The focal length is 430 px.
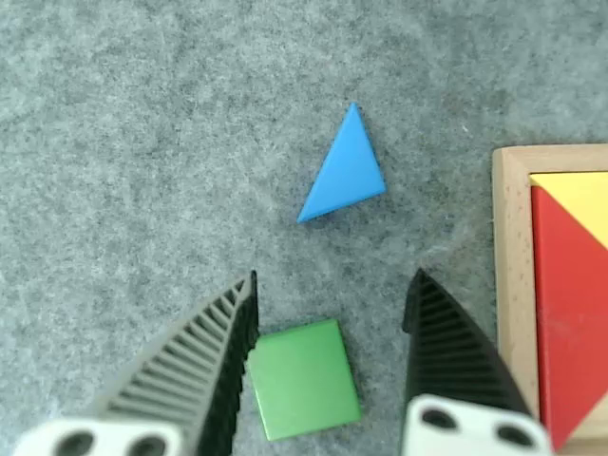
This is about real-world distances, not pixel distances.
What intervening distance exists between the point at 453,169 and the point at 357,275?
0.053m

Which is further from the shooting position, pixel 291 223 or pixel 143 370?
pixel 291 223

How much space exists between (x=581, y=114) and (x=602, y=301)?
7.0 cm

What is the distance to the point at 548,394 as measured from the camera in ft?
0.495

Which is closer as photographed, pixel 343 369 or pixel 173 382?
pixel 173 382

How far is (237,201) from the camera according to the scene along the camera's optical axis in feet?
0.524

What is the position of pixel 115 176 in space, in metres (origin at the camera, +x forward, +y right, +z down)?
(0.161, -0.070, -0.020)

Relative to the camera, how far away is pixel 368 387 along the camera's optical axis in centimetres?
15.9

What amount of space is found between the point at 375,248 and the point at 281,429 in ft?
0.242

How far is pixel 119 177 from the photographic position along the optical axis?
16.1 centimetres

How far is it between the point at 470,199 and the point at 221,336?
0.360 feet

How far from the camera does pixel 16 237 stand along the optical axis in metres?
0.161

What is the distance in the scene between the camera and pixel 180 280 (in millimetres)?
160

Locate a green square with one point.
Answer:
(301, 380)

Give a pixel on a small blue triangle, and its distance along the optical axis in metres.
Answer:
[345, 171], 0.152 metres

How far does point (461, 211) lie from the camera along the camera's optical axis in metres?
0.161

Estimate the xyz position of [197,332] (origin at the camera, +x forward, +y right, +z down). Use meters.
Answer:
(0.096, -0.023, 0.023)

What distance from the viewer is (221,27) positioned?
16.2 cm
